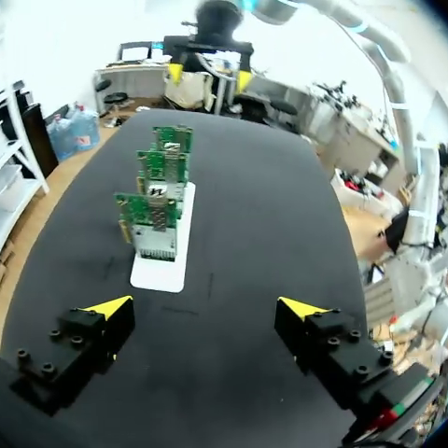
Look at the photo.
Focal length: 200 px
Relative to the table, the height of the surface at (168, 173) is 12.0 cm.
